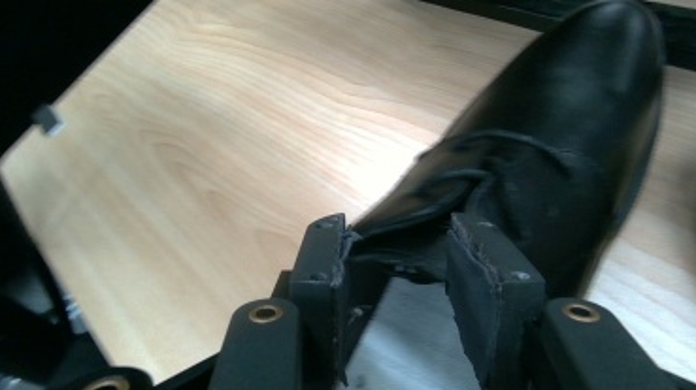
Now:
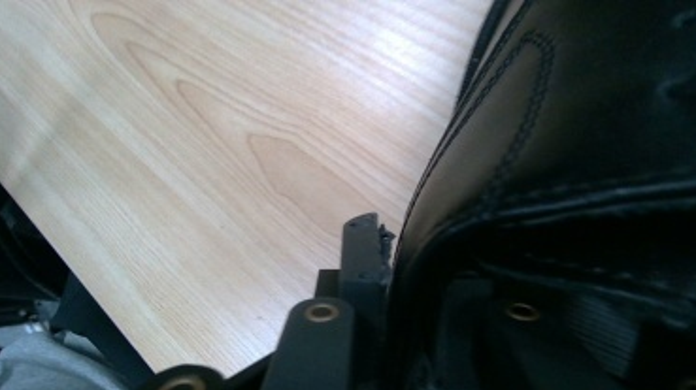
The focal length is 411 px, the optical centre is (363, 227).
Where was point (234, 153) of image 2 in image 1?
[244, 243]
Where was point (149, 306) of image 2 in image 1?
[153, 359]
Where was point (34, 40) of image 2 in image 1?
[105, 157]
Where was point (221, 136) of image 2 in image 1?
[236, 230]
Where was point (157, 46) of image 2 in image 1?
[199, 167]
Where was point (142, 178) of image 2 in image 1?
[168, 257]
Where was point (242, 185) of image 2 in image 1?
[246, 266]
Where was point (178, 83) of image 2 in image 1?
[210, 193]
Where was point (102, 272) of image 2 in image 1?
[117, 331]
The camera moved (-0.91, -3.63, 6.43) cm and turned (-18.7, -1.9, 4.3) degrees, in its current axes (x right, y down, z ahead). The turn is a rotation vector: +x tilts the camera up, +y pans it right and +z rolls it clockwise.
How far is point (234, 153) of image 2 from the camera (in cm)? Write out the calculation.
Same point in image 1: (244, 243)
Lens distortion: small
With the camera's turn undone = (244, 243) rotated by (18.7, 1.9, -4.3) degrees = (251, 115)
Shift in y = 115 - 153 = -38 px
Pixels from centre = 115 - 227 = -112 px
Depth = (focal length × move down - pixels from centre × move ahead) / shift = (411 × (-3.63) - (-112) × 6.43) / (-38) = (-1491.93 - (-720.16)) / (-38) = -771.77 / (-38) = 20.3 cm
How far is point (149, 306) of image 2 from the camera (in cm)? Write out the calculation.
Same point in image 1: (153, 359)
Lens distortion: small
With the camera's turn undone = (153, 359) rotated by (18.7, 1.9, -4.3) degrees = (185, 233)
Shift in y = 233 - 306 = -73 px
Pixels from centre = 233 - 227 = 6 px
Depth = (focal length × move down - pixels from centre × move ahead) / shift = (411 × (-3.63) - 6 × 6.43) / (-73) = (-1491.93 - 38.58) / (-73) = -1530.51 / (-73) = 21.0 cm
